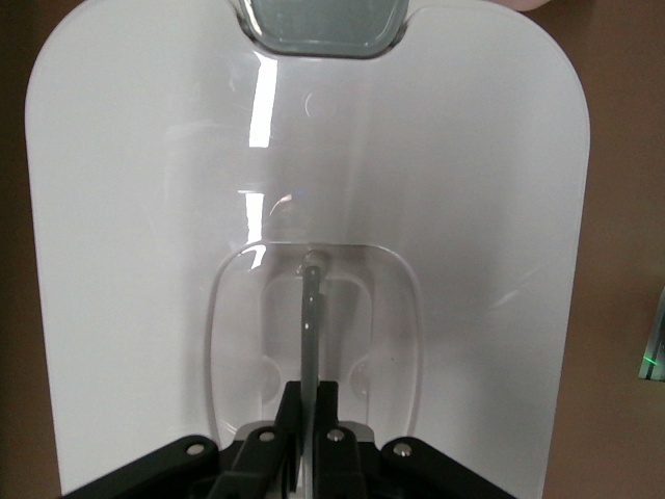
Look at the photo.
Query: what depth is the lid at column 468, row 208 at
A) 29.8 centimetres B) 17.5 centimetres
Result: B) 17.5 centimetres
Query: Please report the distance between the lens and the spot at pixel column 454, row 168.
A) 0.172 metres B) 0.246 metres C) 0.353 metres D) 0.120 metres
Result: A) 0.172 metres
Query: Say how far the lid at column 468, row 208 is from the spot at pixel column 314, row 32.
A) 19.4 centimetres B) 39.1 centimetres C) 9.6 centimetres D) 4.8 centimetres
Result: C) 9.6 centimetres
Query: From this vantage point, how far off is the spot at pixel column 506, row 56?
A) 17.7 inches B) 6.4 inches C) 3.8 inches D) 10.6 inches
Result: B) 6.4 inches
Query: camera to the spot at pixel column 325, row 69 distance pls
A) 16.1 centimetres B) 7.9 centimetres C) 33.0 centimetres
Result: A) 16.1 centimetres
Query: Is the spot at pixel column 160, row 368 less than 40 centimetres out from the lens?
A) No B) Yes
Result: B) Yes
